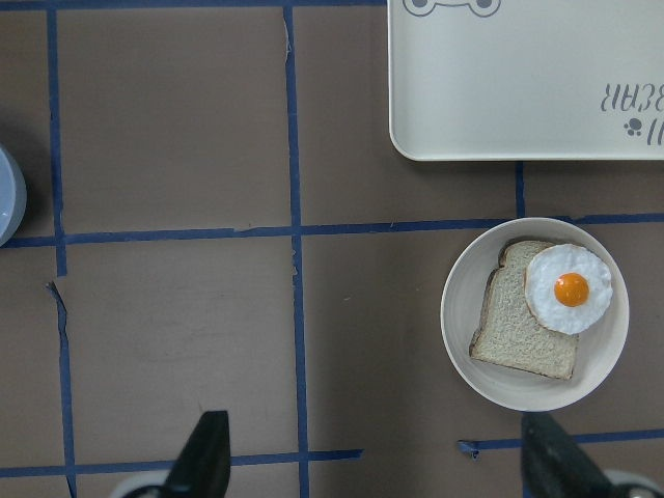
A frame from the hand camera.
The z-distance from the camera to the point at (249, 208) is 49.6 centimeters.
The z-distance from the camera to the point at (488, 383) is 49.4 centimeters.
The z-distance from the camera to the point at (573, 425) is 51.8 centimeters.
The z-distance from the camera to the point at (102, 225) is 48.8 centimeters.
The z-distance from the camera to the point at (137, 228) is 49.0 centimeters.
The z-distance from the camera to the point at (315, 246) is 50.0 centimeters.
